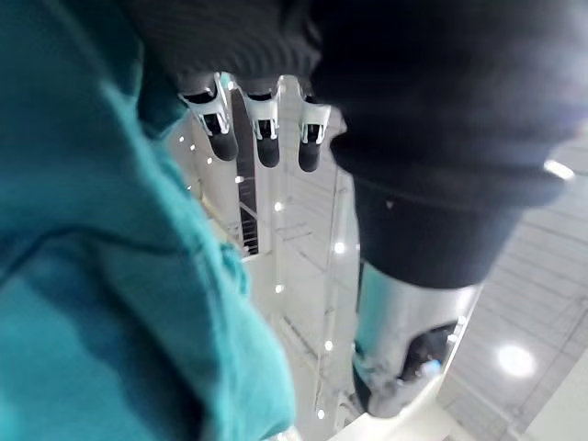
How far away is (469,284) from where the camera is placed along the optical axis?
0.06 m

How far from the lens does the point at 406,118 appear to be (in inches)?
1.87

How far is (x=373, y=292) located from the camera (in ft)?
0.23

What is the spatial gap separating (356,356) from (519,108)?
0.313 feet

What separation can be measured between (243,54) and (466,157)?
0.05 m

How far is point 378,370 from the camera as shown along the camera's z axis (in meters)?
0.10

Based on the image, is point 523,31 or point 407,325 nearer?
point 523,31

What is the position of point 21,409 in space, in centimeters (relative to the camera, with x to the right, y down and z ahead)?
(-6.9, 4.5, 6.6)

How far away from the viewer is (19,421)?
7.1 cm

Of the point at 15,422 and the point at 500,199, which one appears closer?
the point at 500,199

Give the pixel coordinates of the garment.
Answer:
(110, 302)

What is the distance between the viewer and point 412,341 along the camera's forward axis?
72 millimetres

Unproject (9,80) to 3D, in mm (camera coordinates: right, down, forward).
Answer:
(-59, -30, 54)

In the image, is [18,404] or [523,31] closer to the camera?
[523,31]

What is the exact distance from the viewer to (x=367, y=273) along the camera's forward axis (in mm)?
70

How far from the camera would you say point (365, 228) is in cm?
6.4

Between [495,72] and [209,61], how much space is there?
0.06 m

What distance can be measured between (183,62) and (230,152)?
12.5 cm
